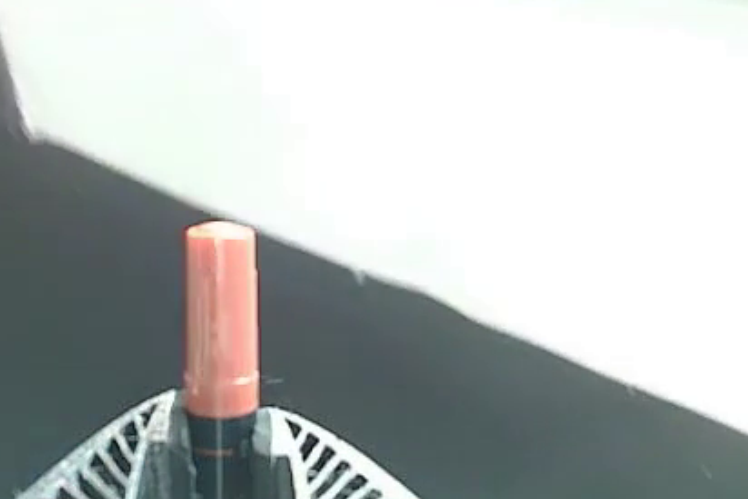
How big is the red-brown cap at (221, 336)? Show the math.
True span ≈ 3.0 cm
Opposite edges: (221, 222), (221, 418)
Apparent span = 418 - 222 = 196 px
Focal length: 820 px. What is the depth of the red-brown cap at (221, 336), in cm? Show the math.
Distance from the camera = focal length × true span / apparent span = 820 × 3.0 / 196 = 12.6 cm
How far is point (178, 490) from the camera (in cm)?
12.3
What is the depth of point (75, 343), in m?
0.582
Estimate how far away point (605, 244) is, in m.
0.441
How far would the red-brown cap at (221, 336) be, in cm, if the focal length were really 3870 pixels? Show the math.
Distance from the camera = focal length × true span / apparent span = 3870 × 3.0 / 196 = 59.2 cm
